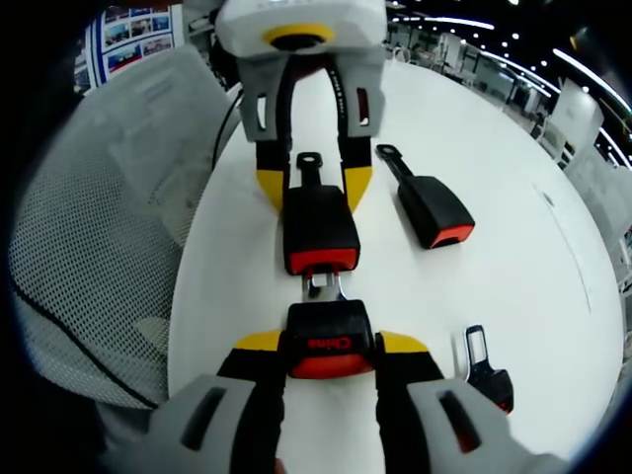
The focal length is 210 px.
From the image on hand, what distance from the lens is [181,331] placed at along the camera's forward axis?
11.8cm

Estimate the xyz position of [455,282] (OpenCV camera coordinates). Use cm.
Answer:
(11.0, 3.4, 14.5)

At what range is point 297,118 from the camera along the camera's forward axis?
0.289 m

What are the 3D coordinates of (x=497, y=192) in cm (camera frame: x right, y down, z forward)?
(25.3, -7.2, 21.8)

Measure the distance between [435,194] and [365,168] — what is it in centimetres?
7.2

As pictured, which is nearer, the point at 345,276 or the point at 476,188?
the point at 345,276

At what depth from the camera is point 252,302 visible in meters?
0.135

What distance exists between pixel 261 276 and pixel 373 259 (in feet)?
0.280

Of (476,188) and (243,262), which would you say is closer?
(243,262)

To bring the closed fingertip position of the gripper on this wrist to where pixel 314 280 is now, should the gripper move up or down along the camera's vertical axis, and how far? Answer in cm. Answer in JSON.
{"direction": "up", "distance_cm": 3.6}

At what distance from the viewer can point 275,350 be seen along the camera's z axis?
0.271ft

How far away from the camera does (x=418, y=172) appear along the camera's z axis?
22.1cm

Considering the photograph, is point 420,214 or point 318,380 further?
point 420,214

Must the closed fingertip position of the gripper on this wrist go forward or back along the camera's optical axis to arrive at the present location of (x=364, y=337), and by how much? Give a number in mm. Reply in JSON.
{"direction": "back", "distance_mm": 22}

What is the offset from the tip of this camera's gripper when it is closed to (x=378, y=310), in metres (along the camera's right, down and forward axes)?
(0.035, -0.014, 0.009)

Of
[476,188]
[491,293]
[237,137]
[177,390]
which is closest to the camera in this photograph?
[177,390]

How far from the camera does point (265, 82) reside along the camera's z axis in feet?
0.320

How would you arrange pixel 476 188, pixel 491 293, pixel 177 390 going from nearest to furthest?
pixel 177 390, pixel 491 293, pixel 476 188

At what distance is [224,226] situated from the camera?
0.170m

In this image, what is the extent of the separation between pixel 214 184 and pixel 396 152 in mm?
217

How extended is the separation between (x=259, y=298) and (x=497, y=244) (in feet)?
0.778

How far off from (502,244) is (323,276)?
0.201 meters

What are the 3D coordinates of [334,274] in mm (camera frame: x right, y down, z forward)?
(8, 22, 139)

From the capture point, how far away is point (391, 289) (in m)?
0.143

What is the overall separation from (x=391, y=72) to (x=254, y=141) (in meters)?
0.898

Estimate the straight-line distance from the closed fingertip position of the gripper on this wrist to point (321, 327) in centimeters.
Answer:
2.3

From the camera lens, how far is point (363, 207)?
18.5 centimetres
